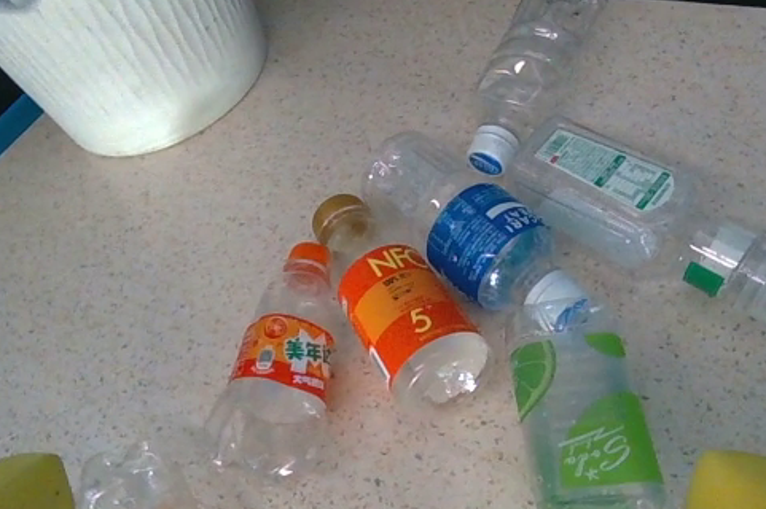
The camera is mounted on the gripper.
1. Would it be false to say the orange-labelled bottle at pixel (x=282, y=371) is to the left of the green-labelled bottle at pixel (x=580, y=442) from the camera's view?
no
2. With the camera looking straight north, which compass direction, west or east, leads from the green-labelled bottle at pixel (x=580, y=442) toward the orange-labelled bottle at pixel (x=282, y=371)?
west
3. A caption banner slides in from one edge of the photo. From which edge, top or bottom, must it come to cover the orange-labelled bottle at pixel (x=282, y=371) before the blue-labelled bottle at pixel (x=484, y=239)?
bottom
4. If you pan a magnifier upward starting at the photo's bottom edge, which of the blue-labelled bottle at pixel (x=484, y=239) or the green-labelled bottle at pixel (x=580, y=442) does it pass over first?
the green-labelled bottle
